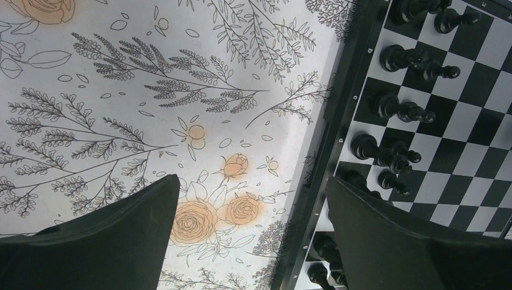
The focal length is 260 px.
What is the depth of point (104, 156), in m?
0.16
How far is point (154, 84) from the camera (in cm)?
15.7
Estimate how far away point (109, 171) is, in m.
0.17
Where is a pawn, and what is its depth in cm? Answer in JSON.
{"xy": [388, 181], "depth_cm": 21.0}
